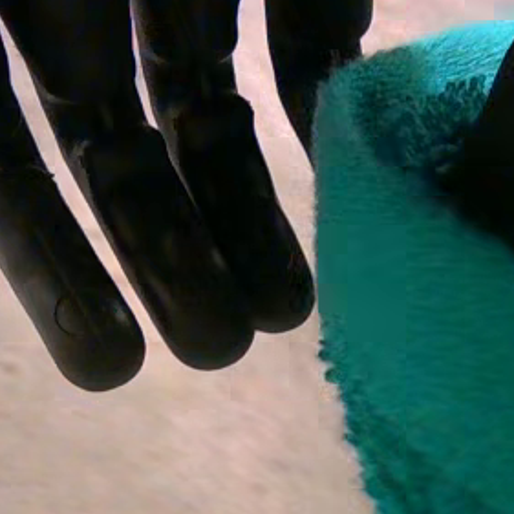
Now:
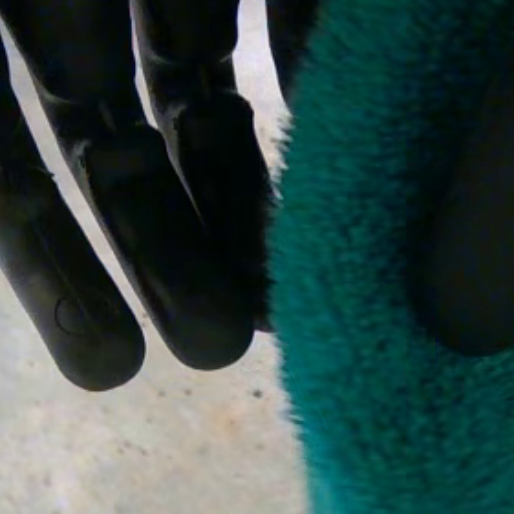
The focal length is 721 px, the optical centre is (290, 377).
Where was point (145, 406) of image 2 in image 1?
out of view
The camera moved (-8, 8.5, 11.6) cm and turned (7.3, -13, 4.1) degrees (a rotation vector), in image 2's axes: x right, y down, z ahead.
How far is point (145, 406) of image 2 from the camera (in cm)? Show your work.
Same point in image 1: out of view, so can't triangulate
Estimated depth ≈ 64.5 cm
